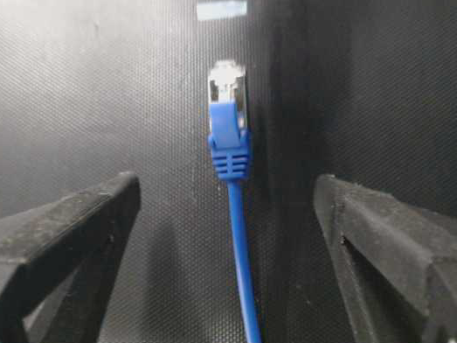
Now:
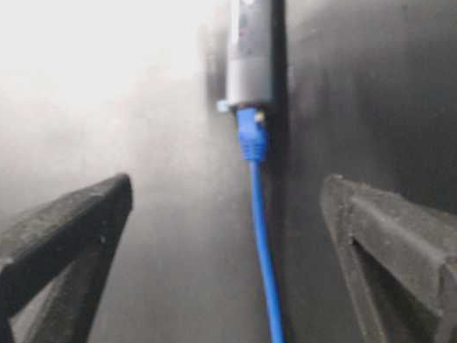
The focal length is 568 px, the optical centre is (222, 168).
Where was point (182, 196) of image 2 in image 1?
[148, 140]
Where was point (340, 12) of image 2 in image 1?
out of view
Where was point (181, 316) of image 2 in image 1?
[142, 320]
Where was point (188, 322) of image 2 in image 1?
[152, 329]
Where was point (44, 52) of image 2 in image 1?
out of view
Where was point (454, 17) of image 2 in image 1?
out of view
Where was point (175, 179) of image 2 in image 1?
[138, 113]
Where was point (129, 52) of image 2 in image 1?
out of view
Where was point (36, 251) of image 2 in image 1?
on the gripper
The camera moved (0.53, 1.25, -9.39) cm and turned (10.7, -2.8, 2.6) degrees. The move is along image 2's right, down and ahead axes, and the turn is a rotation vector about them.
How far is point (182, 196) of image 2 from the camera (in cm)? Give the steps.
Same point in image 1: (148, 140)
Lens distortion: small
Without the rotation = (148, 140) rotated by (-10.7, 2.8, -2.6) degrees = (177, 249)
Parallax in y = 249 - 196 = 53 px
Pixels from centre = 249 - 168 = 81 px
Depth = (focal length · move down - pixels from centre · move ahead) / parallax = (568 · 1.25 - 81 · (-9.39)) / 53 = (710 - (-760.59)) / 53 = 1470.59 / 53 = 27.7 cm
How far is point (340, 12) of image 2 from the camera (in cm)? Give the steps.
Same point in image 1: out of view, so can't triangulate
Depth ≈ 30.0 cm
